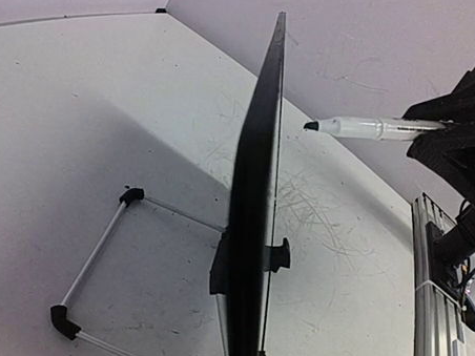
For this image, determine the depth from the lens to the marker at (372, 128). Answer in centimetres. 14.0
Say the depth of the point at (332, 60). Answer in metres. 0.700
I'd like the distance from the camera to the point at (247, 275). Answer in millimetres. 58
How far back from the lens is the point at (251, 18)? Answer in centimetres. 73.6
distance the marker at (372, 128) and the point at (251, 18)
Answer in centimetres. 68.2
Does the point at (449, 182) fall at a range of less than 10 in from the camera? yes
